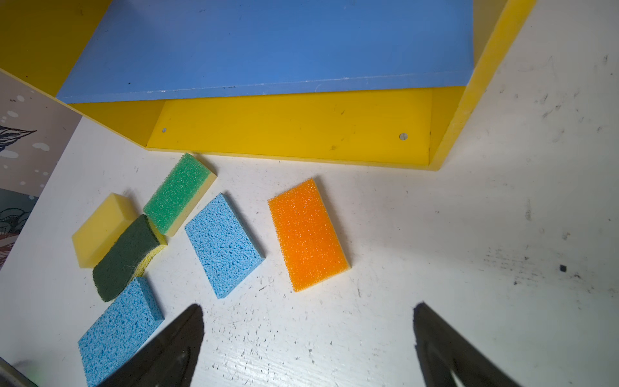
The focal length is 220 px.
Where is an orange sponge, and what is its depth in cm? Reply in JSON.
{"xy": [314, 258], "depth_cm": 25.3}
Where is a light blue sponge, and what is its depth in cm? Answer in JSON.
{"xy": [229, 255], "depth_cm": 29.2}
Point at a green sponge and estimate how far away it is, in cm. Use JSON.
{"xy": [190, 179], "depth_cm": 34.7}
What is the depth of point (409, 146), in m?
0.269
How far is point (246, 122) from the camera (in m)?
0.361
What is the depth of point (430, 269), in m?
0.233
